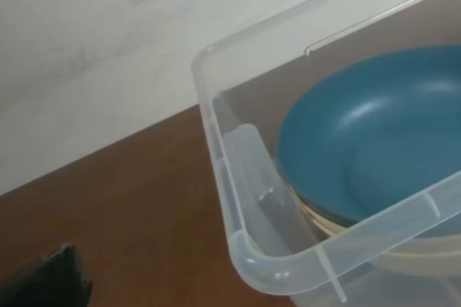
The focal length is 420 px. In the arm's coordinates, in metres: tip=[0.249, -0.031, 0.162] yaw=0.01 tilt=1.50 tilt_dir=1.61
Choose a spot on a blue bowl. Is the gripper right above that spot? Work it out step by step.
Blue bowl: at (423, 108)
Spot straight below the gripper: below the image
Gap right in the image ~ 0.071 m
Gap up in the image ~ 0.248 m
Image right, in the arm's axes = (cos(yaw), sin(yaw)) = (cos(0.01), sin(0.01)) = (1.000, 0.010)
Image up, in the arm's axes = (-sin(yaw), cos(yaw)) = (-0.010, 1.000)
Move = gap right * image right + gap up * image up = 0.071 * (1.000, 0.010) + 0.248 * (-0.010, 1.000) = (0.069, 0.249) m
New position = tip + move = (0.249, -0.031) + (0.069, 0.249) = (0.318, 0.218) m
Length of the move = sqrt(0.069**2 + 0.249**2) = 0.258 m
Lined up (within 0.02 m)? 0.258 >= 0.02, so no
